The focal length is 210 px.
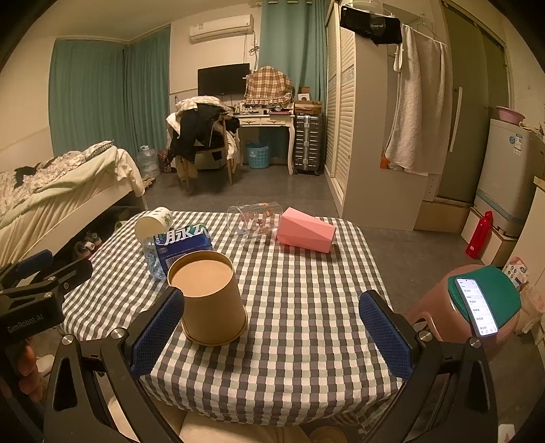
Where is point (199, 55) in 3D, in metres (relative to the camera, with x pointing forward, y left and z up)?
(2.072, 1.031, 2.436)

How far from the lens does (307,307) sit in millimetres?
274

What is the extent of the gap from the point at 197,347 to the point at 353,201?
132.3cm

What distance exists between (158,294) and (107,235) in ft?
4.971

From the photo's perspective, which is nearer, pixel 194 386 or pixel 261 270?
pixel 194 386

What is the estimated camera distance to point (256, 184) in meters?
2.153

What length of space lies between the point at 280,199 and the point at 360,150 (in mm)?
858

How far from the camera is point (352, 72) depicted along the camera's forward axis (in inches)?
45.68

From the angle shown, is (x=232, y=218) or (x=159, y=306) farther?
(x=232, y=218)

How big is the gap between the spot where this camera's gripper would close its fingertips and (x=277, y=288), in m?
0.185

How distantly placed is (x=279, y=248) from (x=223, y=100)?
9.061 ft

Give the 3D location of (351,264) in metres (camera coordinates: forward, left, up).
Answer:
(0.347, -0.137, -0.063)

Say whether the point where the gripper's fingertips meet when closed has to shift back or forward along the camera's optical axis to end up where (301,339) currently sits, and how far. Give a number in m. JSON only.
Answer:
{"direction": "forward", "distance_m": 0.099}

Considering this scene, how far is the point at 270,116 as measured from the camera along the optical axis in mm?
2116

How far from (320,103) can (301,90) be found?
1.234 ft

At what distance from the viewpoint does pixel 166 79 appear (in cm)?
231.7

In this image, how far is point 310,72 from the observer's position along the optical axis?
6.860 ft

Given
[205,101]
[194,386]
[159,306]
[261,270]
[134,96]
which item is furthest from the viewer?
[134,96]

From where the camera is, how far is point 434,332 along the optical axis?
0.316 meters

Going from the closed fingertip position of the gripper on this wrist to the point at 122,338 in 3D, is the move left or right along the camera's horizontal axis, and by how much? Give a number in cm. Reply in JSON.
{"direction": "left", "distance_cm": 5.9}

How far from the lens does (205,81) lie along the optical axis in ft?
7.375

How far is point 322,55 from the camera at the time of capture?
1910 millimetres

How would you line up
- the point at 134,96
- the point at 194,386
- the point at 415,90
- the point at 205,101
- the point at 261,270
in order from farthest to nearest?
the point at 134,96 > the point at 205,101 > the point at 415,90 > the point at 261,270 > the point at 194,386

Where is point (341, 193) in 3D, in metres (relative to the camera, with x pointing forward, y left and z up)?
(1.658, -0.564, 0.290)

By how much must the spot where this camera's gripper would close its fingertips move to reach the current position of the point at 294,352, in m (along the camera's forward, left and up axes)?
(0.085, -0.025, -0.108)

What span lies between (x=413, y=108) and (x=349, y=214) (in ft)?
2.765

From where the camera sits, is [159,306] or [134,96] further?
[134,96]
